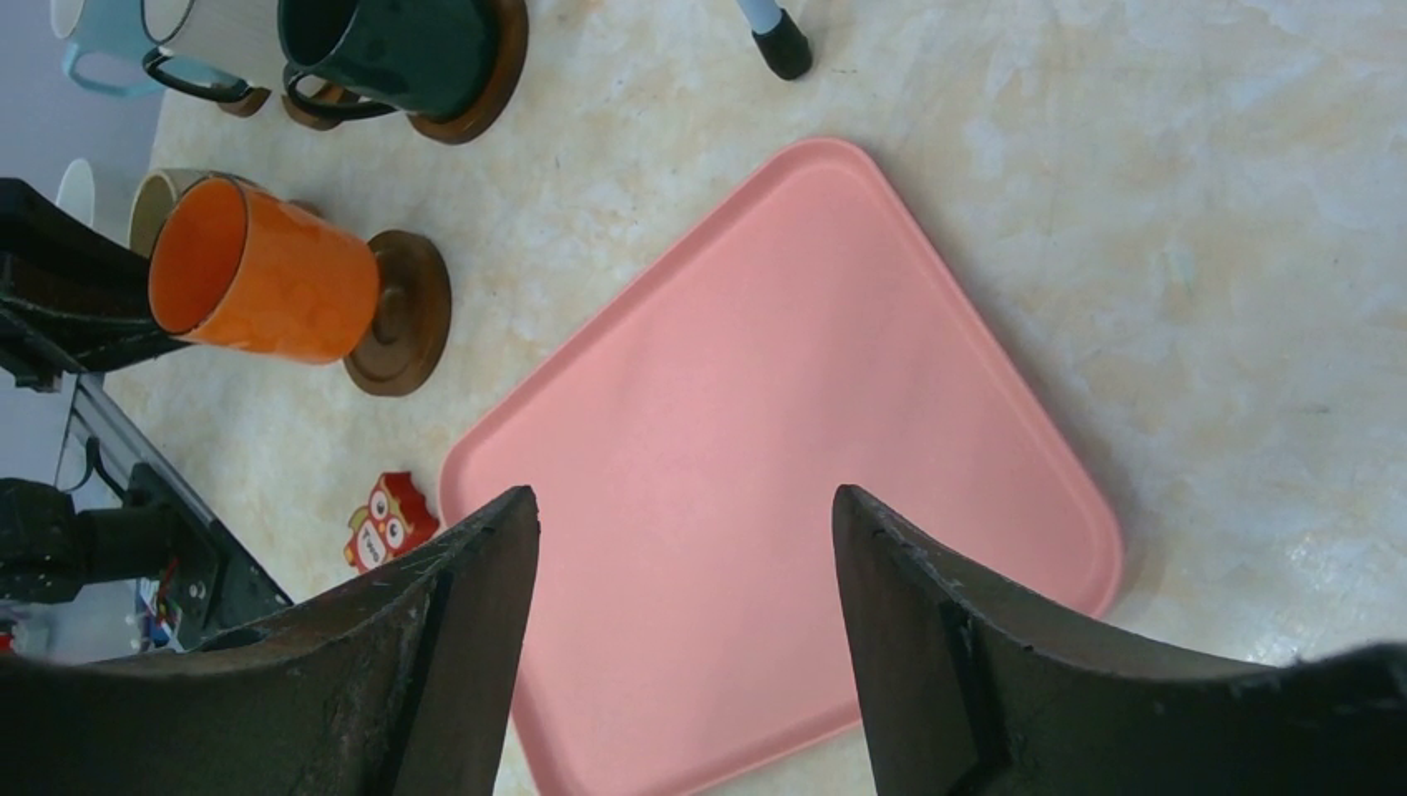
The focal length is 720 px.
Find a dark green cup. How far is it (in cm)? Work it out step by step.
Pixel: (407, 50)
Edge pixels: (289, 60), (493, 60)
Size in pixels = 493 - 289 = 204 px
Actual size ≈ 10.8 cm
Depth = focal length * actual size / size in pixels = 720 * 10.8 / 204 = 38.1 cm
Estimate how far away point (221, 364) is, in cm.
61.3
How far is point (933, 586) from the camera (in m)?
0.092
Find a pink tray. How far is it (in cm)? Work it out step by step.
Pixel: (788, 372)
Edge pixels: (650, 270), (856, 719)
Size in pixels = sqrt((856 - 650)^2 + (719 - 270)^2) = 494 px
Actual size ≈ 22.0 cm
Depth = focal length * actual size / size in pixels = 720 * 22.0 / 494 = 32.1 cm
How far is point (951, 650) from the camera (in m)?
0.082
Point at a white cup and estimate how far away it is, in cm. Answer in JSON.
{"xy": [95, 191], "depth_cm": 53.2}
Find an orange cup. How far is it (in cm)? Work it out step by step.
Pixel: (266, 281)
Edge pixels: (236, 349), (294, 206)
Size in pixels = sqrt((294 - 236)^2 + (349 - 206)^2) = 154 px
Actual size ≈ 8.2 cm
Depth = focal length * actual size / size in pixels = 720 * 8.2 / 154 = 38.3 cm
